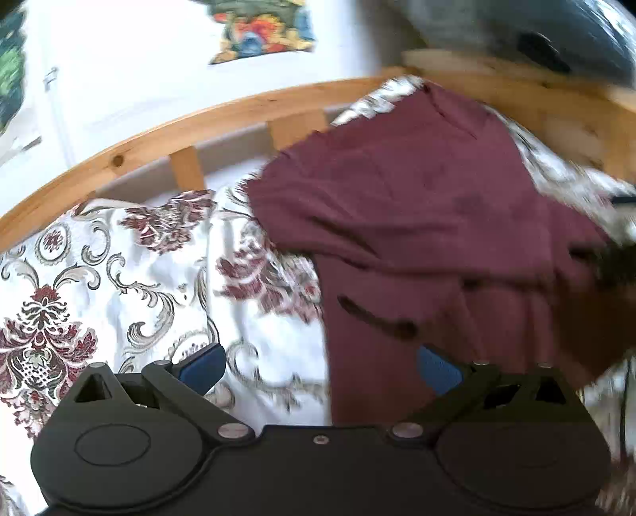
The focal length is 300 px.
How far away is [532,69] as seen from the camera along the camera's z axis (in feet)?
1.126

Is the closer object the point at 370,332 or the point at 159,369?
the point at 159,369

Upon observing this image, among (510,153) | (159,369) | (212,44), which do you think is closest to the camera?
(159,369)

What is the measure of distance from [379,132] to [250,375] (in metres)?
0.397

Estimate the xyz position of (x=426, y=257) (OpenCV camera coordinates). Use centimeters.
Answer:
(10.4, -1.6, 28.5)

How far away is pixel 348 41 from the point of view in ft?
1.774

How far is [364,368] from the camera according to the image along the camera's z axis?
8.96 inches

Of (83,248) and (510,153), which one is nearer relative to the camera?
(83,248)

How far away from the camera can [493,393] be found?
7.5 centimetres

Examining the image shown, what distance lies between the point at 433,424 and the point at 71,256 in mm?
447

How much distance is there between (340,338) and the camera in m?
0.253

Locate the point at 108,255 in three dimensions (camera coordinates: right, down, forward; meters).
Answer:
(-0.298, -0.024, 0.338)

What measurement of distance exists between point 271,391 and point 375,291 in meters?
0.131

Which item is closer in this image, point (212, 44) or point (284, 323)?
point (284, 323)

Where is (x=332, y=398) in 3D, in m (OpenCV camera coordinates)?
(0.008, 0.096, 0.214)

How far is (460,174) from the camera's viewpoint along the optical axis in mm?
353

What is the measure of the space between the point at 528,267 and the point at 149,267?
44.9 cm

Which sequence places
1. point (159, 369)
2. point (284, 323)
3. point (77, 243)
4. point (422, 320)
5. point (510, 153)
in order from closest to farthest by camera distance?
point (159, 369), point (422, 320), point (284, 323), point (77, 243), point (510, 153)

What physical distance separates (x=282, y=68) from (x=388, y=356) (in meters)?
0.578

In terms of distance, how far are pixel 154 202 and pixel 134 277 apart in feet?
0.566

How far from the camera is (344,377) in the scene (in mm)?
225

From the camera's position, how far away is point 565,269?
236 millimetres

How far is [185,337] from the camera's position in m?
0.263
